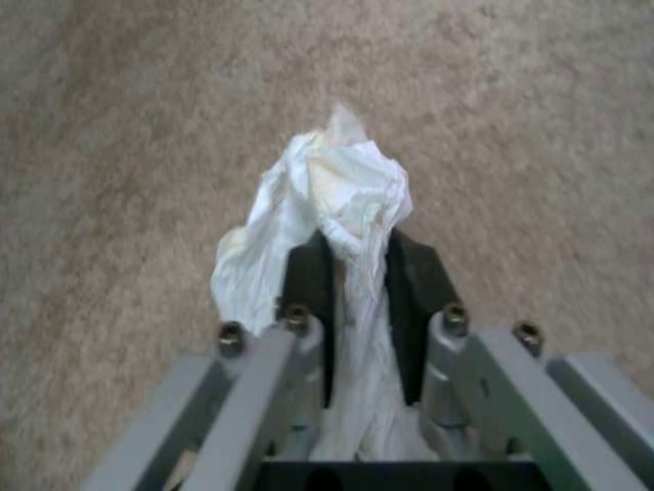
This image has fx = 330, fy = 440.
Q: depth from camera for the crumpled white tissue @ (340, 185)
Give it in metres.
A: Estimated at 0.124 m.
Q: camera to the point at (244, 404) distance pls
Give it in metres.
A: It's 0.061 m away.
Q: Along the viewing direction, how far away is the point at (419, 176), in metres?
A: 0.131 m, roughly.
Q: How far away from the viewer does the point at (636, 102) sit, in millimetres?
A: Around 115 mm.
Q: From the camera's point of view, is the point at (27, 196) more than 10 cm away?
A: Yes.
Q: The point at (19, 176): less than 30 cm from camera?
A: Yes.
